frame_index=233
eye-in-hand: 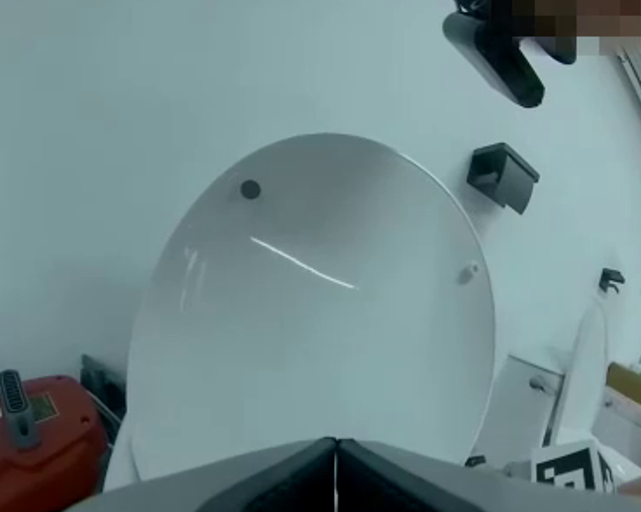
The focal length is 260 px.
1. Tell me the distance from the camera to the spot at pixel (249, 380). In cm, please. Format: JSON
{"value_cm": 19.1}
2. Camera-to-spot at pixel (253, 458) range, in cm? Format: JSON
{"value_cm": 7.4}
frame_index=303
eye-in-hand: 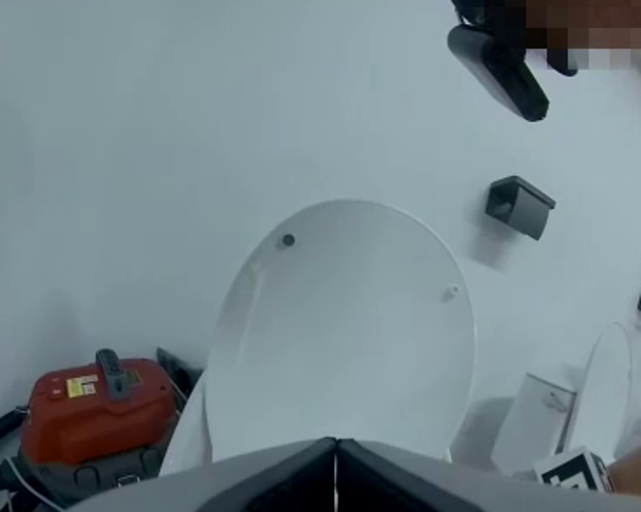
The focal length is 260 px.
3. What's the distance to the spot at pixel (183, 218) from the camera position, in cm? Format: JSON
{"value_cm": 65.9}
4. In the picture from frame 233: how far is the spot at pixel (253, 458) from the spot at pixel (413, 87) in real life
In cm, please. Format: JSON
{"value_cm": 76.6}
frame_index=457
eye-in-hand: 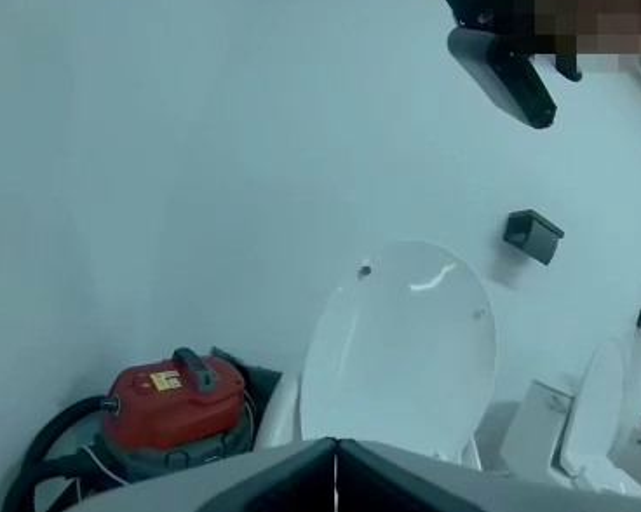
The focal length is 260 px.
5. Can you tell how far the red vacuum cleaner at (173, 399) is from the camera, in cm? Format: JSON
{"value_cm": 39.9}
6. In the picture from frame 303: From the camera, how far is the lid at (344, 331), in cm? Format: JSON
{"value_cm": 34.2}
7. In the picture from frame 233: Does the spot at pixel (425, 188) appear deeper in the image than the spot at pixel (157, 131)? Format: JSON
{"value": false}
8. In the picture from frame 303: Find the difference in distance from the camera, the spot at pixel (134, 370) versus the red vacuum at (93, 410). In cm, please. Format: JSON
{"value_cm": 13.9}
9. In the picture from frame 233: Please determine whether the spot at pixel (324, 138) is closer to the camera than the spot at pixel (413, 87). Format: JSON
{"value": true}
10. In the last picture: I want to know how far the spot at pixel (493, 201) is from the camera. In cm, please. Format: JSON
{"value_cm": 80.5}
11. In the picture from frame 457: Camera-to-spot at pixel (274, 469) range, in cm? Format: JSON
{"value_cm": 6.8}
